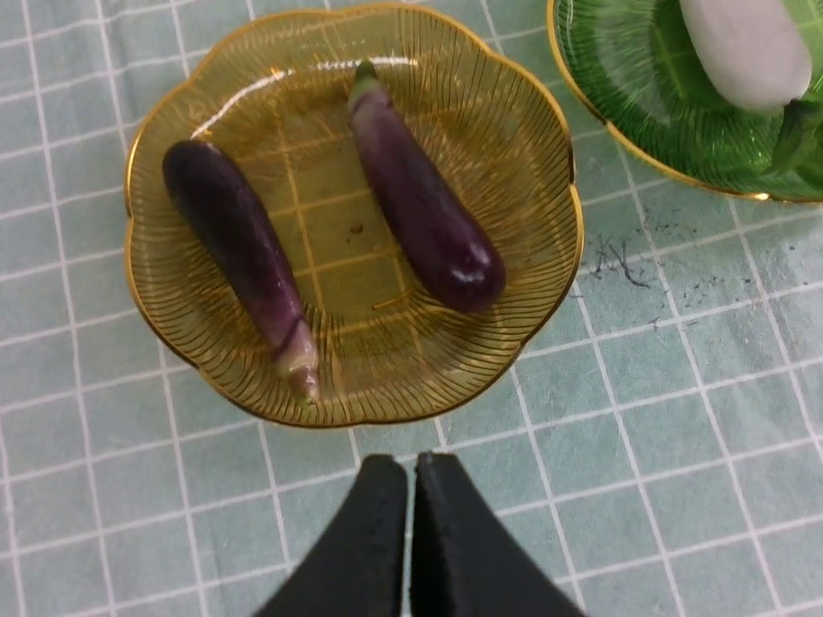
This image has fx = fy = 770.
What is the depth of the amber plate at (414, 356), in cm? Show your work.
True span: about 24.3 cm
Edge pixels: (126, 235), (577, 196)
Apparent span = sqrt((577 - 126)^2 + (235 - 196)^2) = 453 px
Depth = focal length * true span / apparent span = 770 * 24.3 / 453 = 41.3 cm
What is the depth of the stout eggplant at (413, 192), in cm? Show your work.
True span: about 3.8 cm
Edge pixels: (382, 213), (440, 175)
Apparent span = sqrt((440 - 382)^2 + (213 - 175)^2) = 69 px
Depth = focal length * true span / apparent span = 770 * 3.8 / 69 = 42.4 cm
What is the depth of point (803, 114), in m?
0.437
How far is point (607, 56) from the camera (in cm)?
46.7
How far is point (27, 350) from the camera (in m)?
0.445
